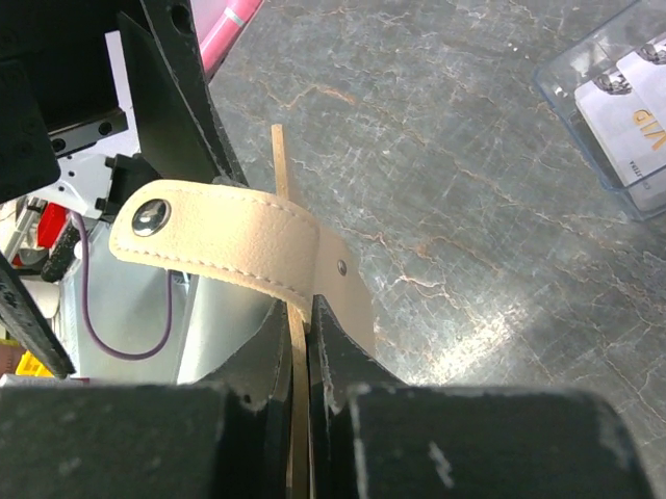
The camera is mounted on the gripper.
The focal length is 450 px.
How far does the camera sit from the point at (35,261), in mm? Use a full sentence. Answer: From where the picture was taken, the point at (35,261) is about 1271 mm away.
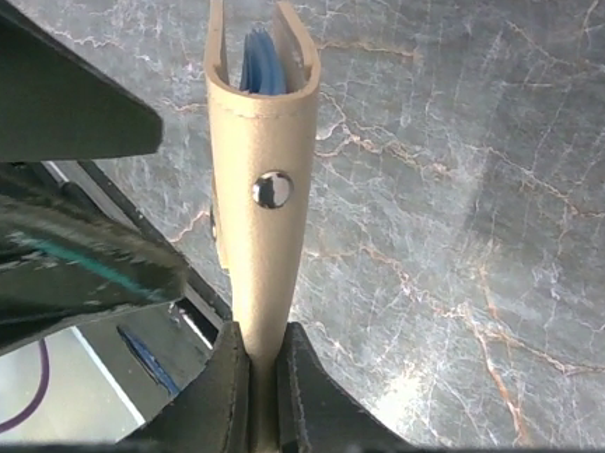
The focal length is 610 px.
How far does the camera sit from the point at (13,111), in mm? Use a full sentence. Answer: From where the picture was taken, the point at (13,111) is about 168 mm away.
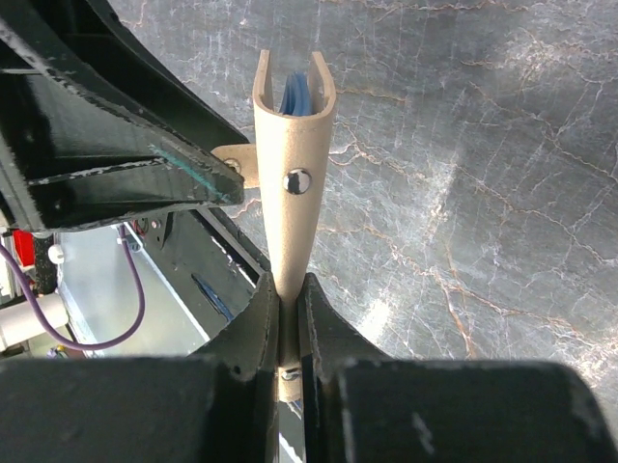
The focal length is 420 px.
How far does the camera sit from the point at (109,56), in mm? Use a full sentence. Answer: From where the picture was taken, the point at (109,56) is about 166 mm away.
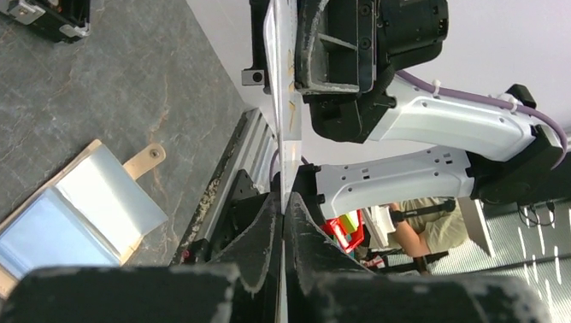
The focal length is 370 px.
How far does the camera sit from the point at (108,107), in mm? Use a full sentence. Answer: From where the picture was taken, the point at (108,107) is about 405 mm away.
